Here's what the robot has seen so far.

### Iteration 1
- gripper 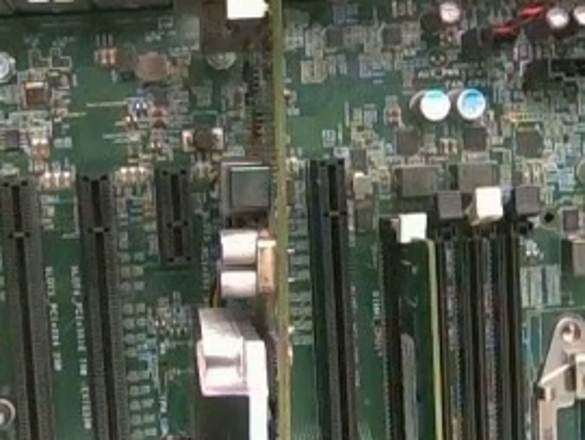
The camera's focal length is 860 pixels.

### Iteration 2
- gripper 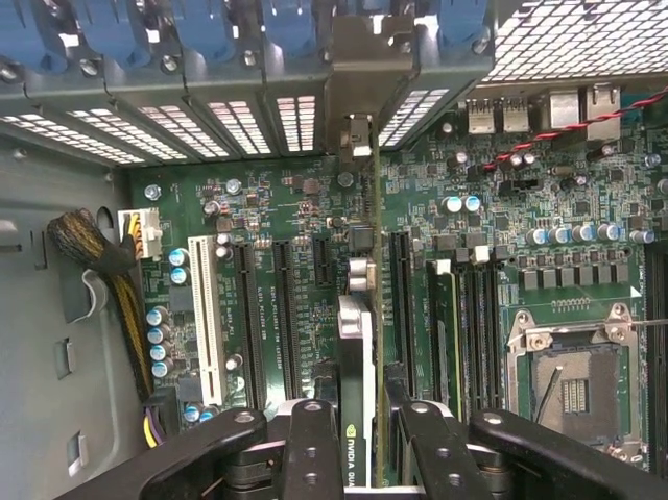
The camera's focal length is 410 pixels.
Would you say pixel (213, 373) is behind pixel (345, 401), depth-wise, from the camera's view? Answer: yes
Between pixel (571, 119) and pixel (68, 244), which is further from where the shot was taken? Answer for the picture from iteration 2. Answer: pixel (571, 119)
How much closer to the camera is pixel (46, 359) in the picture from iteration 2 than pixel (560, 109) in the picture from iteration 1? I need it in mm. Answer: 97
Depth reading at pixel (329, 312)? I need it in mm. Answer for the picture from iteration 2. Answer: 220
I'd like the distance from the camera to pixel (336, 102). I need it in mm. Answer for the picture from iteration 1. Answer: 233
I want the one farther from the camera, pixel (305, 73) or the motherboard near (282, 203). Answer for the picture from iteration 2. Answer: motherboard near (282, 203)
